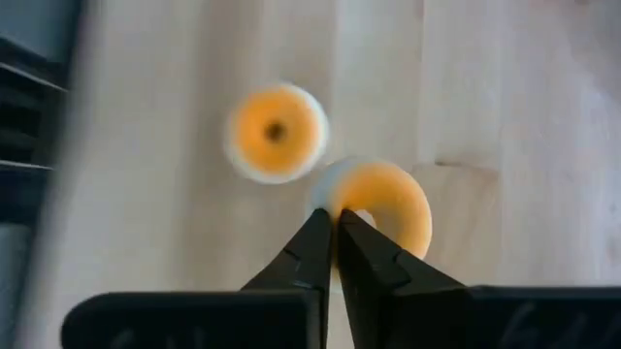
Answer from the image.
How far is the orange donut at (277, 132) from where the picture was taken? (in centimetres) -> The orange donut at (277, 132) sits about 14.9cm away.
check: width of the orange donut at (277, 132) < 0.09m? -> Yes
